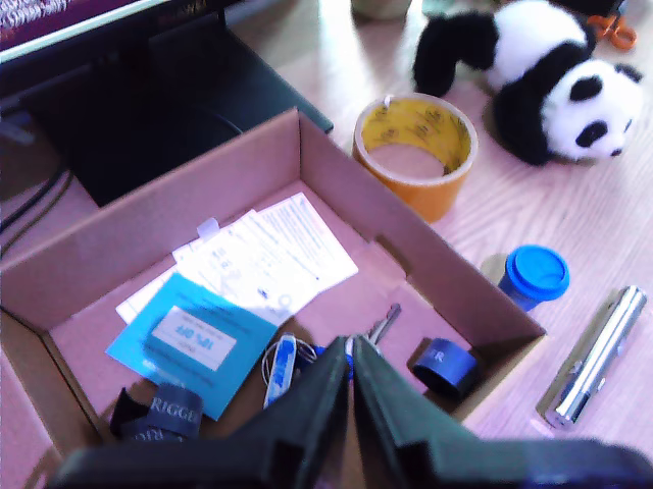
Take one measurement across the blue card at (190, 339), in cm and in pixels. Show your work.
Actual size ≈ 7.8 cm
Edge pixels: (142, 311), (248, 374)
Size in pixels = sqrt((248 - 142)^2 + (374 - 311)^2) = 123 px
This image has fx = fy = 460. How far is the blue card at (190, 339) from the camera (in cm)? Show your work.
Depth = focal length * actual size / size in pixels = 460 * 7.8 / 123 = 29.2 cm
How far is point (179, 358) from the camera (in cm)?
26.8
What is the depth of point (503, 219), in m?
0.343
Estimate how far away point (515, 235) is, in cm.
33.6
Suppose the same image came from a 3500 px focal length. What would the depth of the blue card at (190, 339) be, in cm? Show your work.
Depth = focal length * actual size / size in pixels = 3500 * 7.8 / 123 = 222.0 cm
